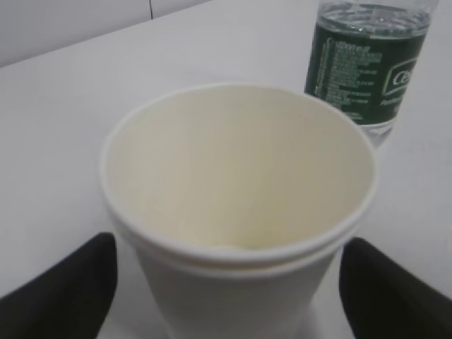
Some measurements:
Moving straight along its axis, the tool tip reaches the level of the cup seen at (x=236, y=177) after 0.02 m.
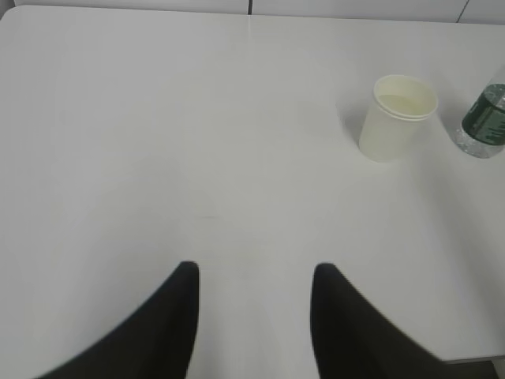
Moving straight along its axis, the tool tip reaches the level of the bottle seen at (x=485, y=121) after 0.36 m.
